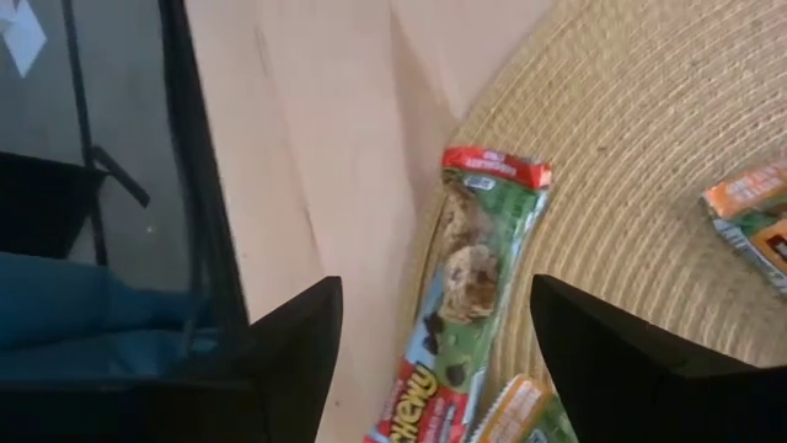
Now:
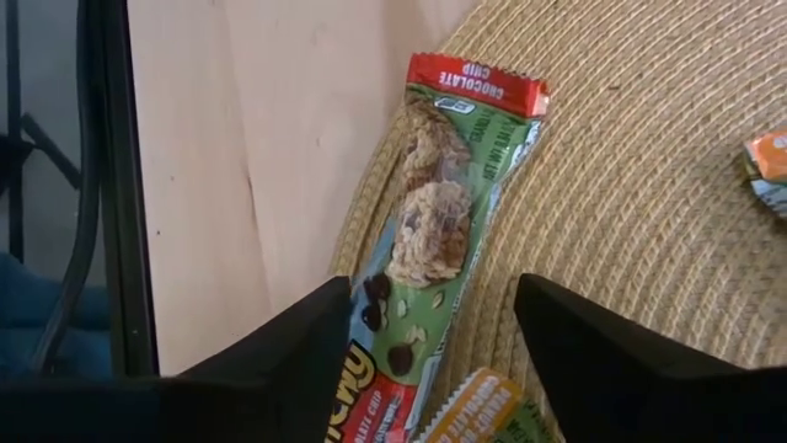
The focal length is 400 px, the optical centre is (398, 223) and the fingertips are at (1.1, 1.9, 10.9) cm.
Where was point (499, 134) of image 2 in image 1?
[514, 207]
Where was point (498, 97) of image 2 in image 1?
[513, 174]
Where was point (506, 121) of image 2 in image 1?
[519, 193]
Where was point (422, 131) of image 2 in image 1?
[457, 206]
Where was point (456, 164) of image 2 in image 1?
[484, 231]
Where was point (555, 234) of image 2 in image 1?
[567, 267]
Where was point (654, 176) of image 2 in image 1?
[639, 217]
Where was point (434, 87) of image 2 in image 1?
[463, 168]
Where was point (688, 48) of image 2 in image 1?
[656, 113]
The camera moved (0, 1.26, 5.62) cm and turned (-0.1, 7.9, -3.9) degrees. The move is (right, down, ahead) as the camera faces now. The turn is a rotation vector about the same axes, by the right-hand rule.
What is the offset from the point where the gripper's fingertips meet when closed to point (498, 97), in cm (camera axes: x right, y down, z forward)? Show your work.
Same point in image 1: (513, 174)
Lens distortion: small
With the camera's turn undone = (513, 174) rotated by (0.1, -7.9, 3.9) degrees = (458, 181)
Parallax in y = 181 − 97 = 84 px
Pixels from centre = 181 − 223 = -42 px
Depth = (focal length × move down − pixels from centre × move ahead) / parallax = (400 × 1.26 − (-42) × 5.62) / 84 = (504 − (-236.04)) / 84 = 740.04 / 84 = 8.8 cm
Right of the camera = (x − centre x) × depth / focal length = (498 − 398) × 8.8 / 400 = 2.2 cm
Down from the camera = (y − centre y) × depth / focal length = (97 − 223) × 8.8 / 400 = -2.8 cm
Offset = (right, down, depth) − fingertips = (2.2, -2.8, 8.8) − (1.1, 1.9, 10.9) = (1.1, -4.7, -2.1) cm
Between the fingers? no
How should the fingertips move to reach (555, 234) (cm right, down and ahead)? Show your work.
Same point in image 1: (567, 267)
Lens distortion: small
With the camera's turn undone = (567, 267) rotated by (0.1, -7.9, 3.9) degrees = (502, 273)
Parallax in x = 502 − 555 = -53 px
Pixels from centre = 502 − 398 = 104 px
Depth = (focal length × move right − pixels from centre × move ahead) / parallax = (400 × 0 − 104 × 5.62) / (-53) = (0 − 584.48) / (-53) = -584.48 / (-53) = 11.0 cm
Right of the camera = (x − centre x) × depth / focal length = (555 − 398) × 11.0 / 400 = 4.3 cm
Down from the camera = (y − centre y) × depth / focal length = (234 − 223) × 11.0 / 400 = 0.3 cm
Offset = (right, down, depth) − fingertips = (4.3, 0.3, 11.0) − (1.1, 1.9, 10.9) = (3.2, -1.6, 0.1) cm
Between the fingers? maybe
